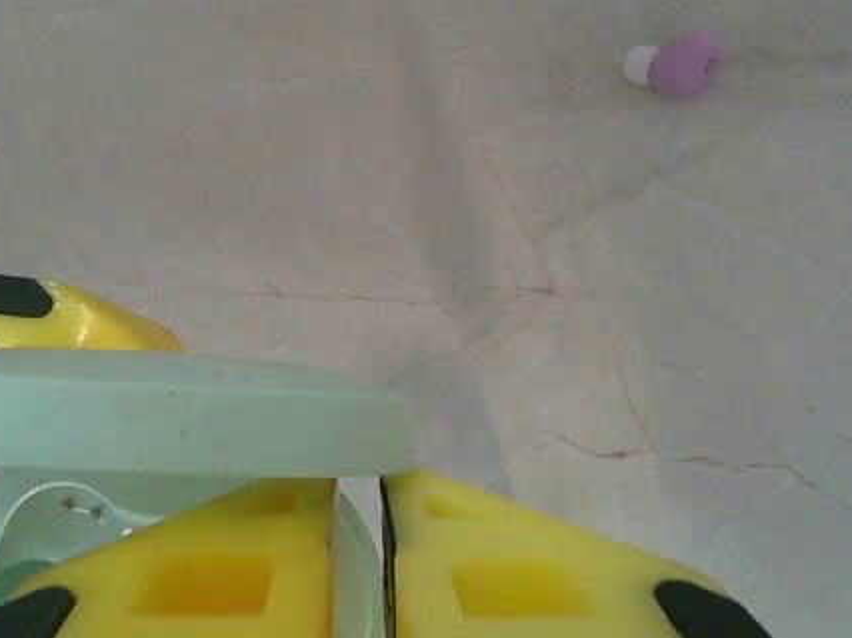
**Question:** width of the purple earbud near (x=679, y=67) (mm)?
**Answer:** 18 mm

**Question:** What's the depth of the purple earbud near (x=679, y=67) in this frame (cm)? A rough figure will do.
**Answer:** 23 cm

